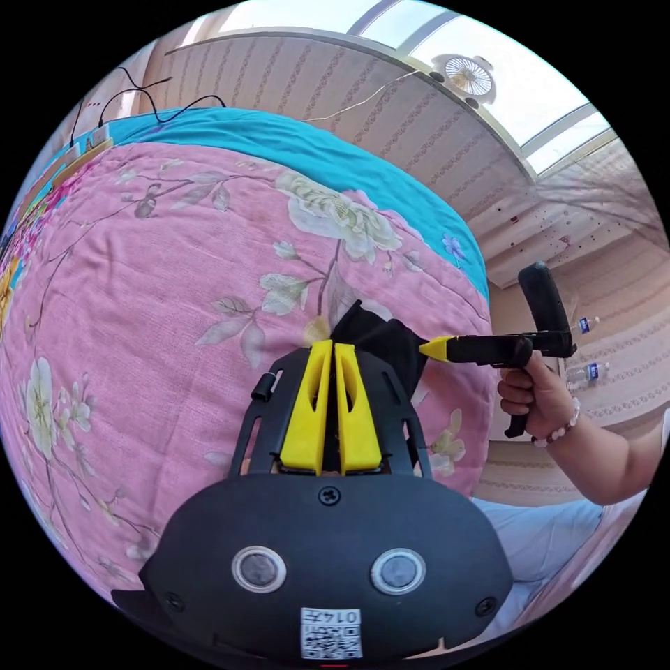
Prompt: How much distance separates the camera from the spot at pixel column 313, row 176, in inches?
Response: 14 inches.

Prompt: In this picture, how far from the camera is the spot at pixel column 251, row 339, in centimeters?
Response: Roughly 24 centimeters.

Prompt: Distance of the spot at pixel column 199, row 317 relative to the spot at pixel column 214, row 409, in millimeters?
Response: Looks like 119 millimeters.

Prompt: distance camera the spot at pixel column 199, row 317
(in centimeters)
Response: Around 22 centimeters.

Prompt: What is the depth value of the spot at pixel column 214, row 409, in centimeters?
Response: The spot at pixel column 214, row 409 sits about 20 centimeters away.

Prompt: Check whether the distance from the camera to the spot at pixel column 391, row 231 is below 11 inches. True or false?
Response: false

